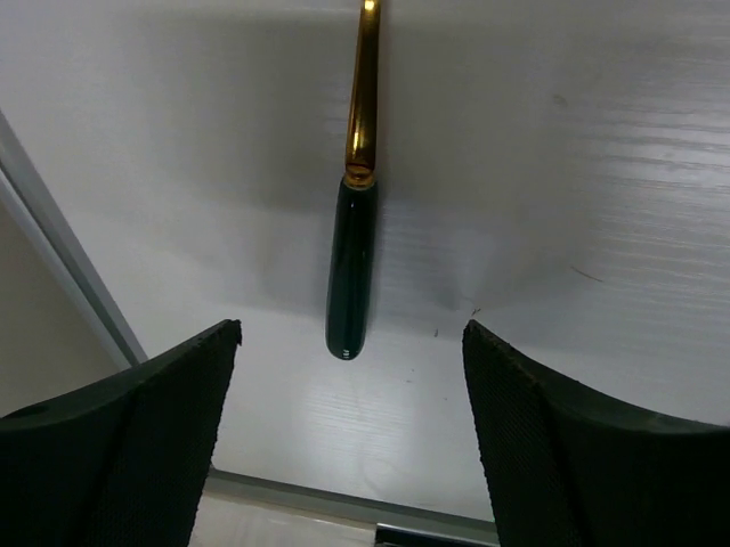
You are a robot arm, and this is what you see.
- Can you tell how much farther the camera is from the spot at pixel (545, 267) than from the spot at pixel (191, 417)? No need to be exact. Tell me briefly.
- Around 23 mm deeper.
